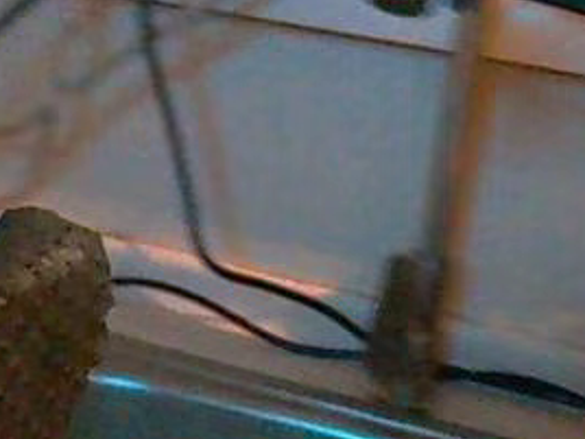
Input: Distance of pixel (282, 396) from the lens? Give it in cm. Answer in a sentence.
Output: I'd say 49.7 centimetres.
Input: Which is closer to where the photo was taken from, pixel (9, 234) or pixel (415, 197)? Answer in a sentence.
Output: Pixel (9, 234) is closer.
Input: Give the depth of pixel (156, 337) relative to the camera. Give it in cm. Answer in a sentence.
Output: Its depth is about 54.6 centimetres.
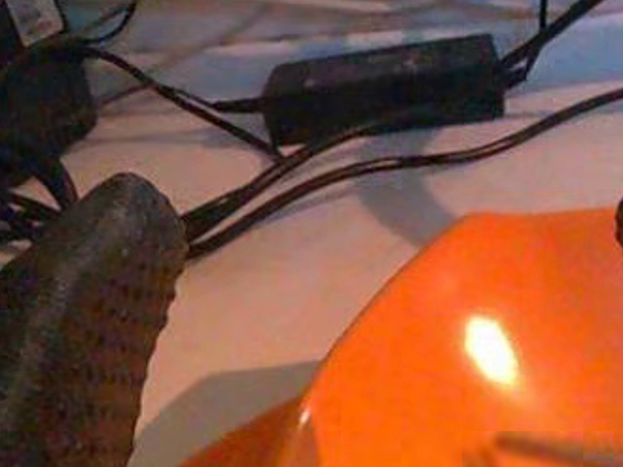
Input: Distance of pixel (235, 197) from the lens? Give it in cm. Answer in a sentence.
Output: I'd say 36.0 centimetres.
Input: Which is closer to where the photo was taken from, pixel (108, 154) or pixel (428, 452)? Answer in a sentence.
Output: Pixel (428, 452) is closer.
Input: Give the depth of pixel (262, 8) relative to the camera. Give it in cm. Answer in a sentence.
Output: Its depth is about 45.0 centimetres.
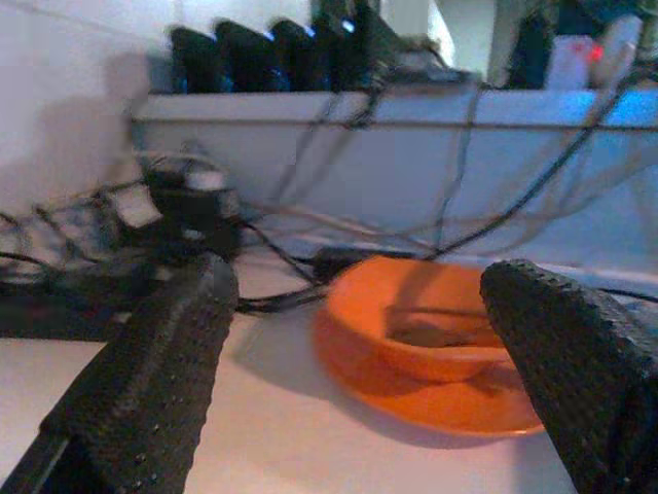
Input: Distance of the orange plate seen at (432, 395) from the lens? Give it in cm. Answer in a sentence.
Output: I'd say 31.4 centimetres.
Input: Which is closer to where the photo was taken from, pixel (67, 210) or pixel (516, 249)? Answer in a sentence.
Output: Pixel (516, 249) is closer.
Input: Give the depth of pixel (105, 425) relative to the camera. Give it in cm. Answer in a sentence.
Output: Its depth is about 5.4 centimetres.
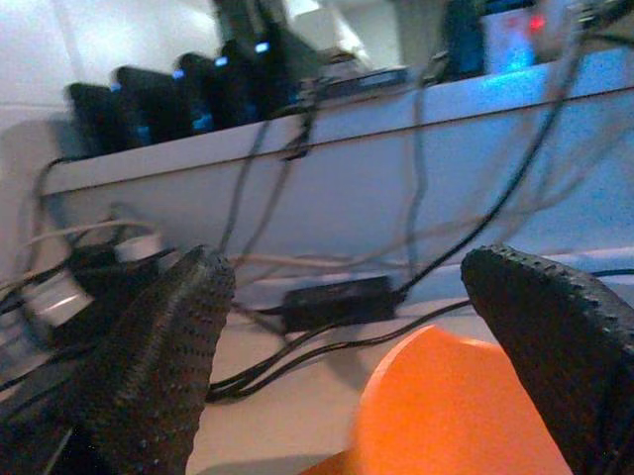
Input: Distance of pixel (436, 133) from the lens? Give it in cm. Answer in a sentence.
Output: I'd say 40.8 centimetres.
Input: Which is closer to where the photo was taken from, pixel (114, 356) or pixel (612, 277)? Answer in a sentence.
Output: Pixel (114, 356) is closer.
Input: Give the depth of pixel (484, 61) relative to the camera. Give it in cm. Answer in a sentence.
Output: Its depth is about 44.6 centimetres.
